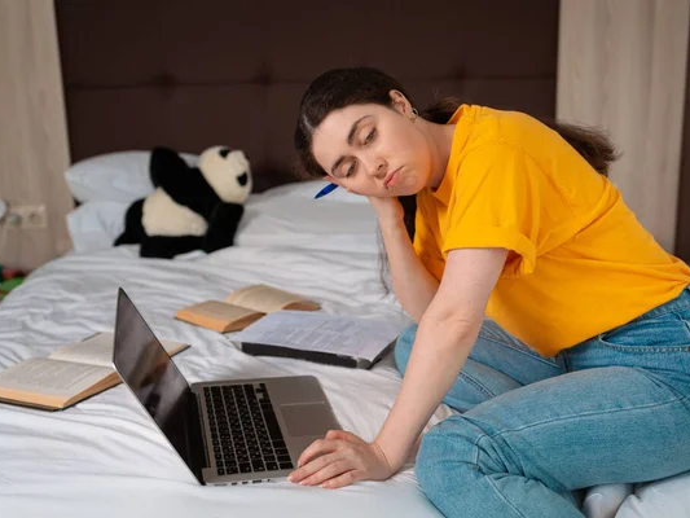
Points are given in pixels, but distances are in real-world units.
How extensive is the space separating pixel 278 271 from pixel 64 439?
3.23 feet

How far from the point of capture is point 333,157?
1003 mm

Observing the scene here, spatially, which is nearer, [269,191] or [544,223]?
[544,223]

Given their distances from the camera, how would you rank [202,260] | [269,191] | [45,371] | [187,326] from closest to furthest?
1. [45,371]
2. [187,326]
3. [202,260]
4. [269,191]

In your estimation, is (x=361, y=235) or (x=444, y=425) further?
(x=361, y=235)

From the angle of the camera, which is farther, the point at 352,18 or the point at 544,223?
the point at 352,18

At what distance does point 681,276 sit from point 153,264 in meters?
1.45

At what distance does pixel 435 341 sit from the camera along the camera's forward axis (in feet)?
3.01

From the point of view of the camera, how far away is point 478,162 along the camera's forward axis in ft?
3.06

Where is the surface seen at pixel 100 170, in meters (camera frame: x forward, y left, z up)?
(2.37, 0.78, 0.28)

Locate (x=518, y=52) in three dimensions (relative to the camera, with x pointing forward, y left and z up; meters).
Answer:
(2.46, -0.58, 0.69)

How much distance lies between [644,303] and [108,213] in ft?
5.85

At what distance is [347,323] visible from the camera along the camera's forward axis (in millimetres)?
1508

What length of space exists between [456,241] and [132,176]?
5.53 feet

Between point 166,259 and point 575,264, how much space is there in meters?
1.40

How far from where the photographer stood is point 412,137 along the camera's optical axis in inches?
39.3

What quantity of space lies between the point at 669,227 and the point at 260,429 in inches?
74.5

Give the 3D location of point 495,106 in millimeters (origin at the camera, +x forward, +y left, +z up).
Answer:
(2518, -513, 520)

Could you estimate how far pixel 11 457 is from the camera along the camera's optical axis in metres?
1.02

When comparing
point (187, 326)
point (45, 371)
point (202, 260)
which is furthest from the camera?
point (202, 260)

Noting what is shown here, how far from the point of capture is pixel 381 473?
0.93 m

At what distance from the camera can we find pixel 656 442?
878 mm

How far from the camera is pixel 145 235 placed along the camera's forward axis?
7.28 feet
